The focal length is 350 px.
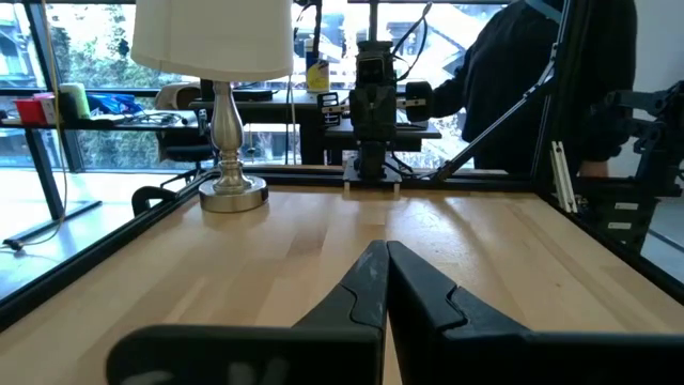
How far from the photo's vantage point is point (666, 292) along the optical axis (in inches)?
16.23

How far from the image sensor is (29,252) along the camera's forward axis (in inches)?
89.18

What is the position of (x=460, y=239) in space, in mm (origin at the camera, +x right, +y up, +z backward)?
(179, -67, -539)

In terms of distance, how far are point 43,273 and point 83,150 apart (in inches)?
157.73

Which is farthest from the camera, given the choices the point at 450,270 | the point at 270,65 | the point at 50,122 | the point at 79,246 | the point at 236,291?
the point at 79,246

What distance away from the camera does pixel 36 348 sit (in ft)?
1.041

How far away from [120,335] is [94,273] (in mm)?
148

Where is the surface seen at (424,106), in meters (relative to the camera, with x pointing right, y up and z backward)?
(0.138, 0.155, -0.597)

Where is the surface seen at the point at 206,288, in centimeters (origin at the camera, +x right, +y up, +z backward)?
(-16.4, -10.9, -41.0)

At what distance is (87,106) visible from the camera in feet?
6.657

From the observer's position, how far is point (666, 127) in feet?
2.179

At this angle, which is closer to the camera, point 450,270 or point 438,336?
point 438,336

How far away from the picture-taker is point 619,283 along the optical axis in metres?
0.426

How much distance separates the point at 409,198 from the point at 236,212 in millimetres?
341

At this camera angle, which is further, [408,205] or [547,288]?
[408,205]

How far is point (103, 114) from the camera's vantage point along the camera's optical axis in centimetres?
209.1

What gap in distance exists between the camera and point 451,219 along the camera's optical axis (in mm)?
606

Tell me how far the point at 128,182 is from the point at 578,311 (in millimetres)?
4032

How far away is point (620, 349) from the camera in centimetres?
3.4

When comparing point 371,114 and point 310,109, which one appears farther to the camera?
point 310,109

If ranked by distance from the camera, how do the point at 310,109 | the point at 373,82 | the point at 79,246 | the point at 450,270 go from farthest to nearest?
the point at 79,246, the point at 310,109, the point at 373,82, the point at 450,270

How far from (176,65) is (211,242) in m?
0.256

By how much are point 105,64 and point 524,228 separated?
386.1cm
